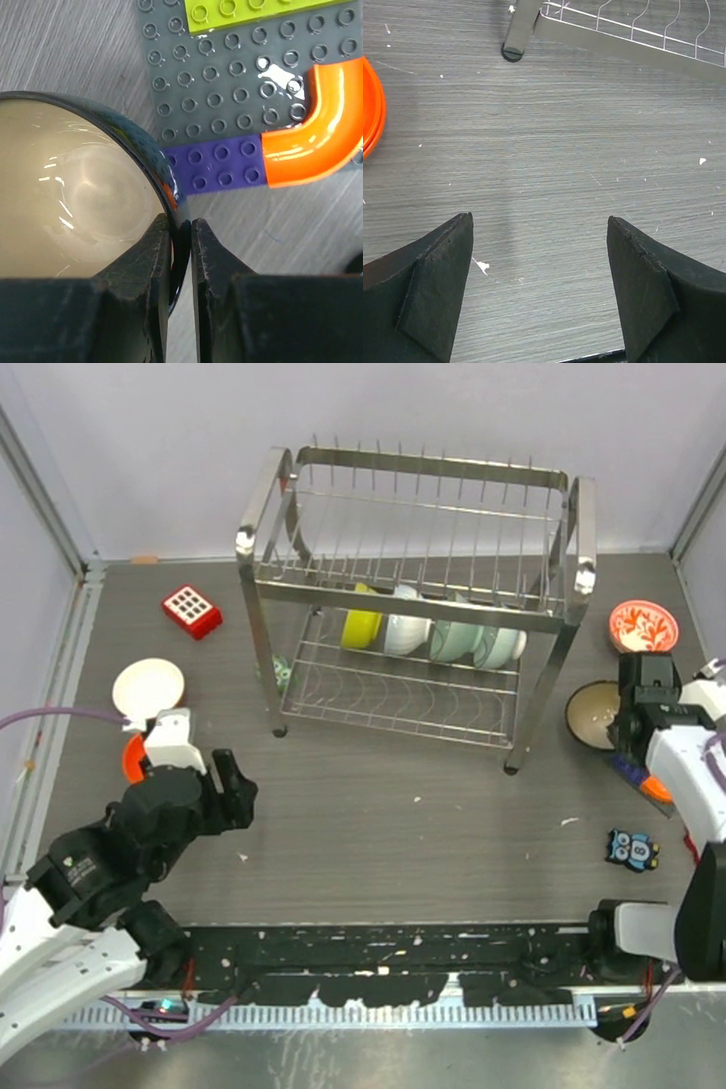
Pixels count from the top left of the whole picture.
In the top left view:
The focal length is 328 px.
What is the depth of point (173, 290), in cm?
12.5
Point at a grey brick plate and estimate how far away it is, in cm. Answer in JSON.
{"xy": [234, 83], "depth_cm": 19.4}
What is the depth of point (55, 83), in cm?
22.4
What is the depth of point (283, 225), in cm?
22.0
